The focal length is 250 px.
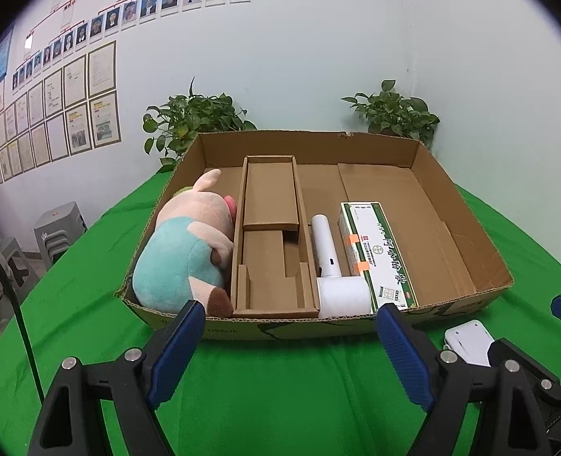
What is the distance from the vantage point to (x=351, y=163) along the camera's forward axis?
1.566 ft

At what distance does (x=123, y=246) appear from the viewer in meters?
0.42

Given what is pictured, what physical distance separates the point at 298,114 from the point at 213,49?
1.831 feet

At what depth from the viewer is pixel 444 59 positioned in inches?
27.52

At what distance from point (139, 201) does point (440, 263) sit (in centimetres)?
71.8

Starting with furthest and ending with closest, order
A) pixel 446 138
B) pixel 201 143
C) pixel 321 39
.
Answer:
pixel 321 39
pixel 446 138
pixel 201 143

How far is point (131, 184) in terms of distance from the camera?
1.30 meters

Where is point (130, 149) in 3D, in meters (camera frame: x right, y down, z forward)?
(-0.874, -0.458, 1.201)

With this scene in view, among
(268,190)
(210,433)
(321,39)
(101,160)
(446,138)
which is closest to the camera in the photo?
(210,433)

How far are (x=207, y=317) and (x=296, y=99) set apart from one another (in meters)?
1.17

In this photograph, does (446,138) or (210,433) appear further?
(446,138)

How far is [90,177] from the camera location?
126.5cm

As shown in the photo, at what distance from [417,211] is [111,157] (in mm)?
1567

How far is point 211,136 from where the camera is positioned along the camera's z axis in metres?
0.43

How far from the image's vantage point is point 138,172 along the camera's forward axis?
126.9cm

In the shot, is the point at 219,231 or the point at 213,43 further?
the point at 213,43

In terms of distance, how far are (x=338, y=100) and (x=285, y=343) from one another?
3.902ft

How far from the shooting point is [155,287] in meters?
0.20

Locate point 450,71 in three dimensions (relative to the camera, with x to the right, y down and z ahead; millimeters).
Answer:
(686, -650, 684)

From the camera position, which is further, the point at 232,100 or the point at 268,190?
the point at 232,100

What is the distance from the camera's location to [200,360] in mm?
226

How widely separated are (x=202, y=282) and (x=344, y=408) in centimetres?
17.4

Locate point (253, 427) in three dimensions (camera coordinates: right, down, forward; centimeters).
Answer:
(-2.5, 17.4, 16.5)
